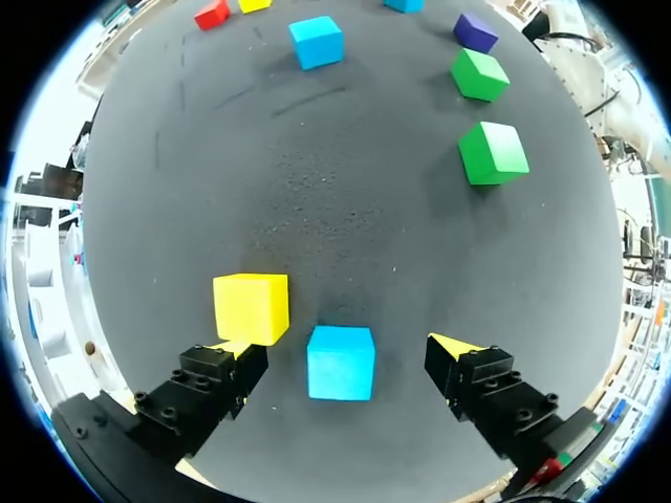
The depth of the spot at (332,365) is 9 cm.
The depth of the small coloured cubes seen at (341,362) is 9 cm.
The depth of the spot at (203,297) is 12 cm.
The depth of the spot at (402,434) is 12 cm.
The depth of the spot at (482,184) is 12 cm.
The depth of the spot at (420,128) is 12 cm.
